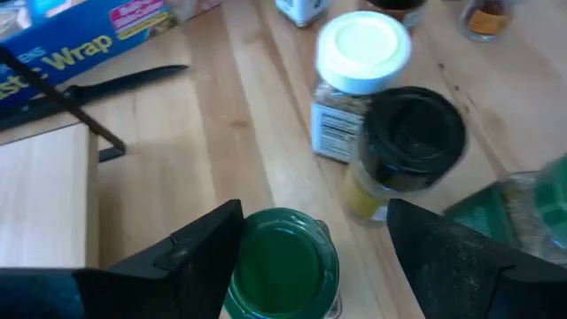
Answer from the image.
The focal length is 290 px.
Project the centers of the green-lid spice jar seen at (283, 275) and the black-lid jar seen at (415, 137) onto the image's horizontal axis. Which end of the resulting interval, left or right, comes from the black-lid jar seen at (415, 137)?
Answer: right
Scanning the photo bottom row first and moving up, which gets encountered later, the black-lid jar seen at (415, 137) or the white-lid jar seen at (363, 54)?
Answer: the white-lid jar
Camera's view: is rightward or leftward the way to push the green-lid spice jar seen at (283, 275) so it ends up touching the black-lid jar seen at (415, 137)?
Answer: rightward
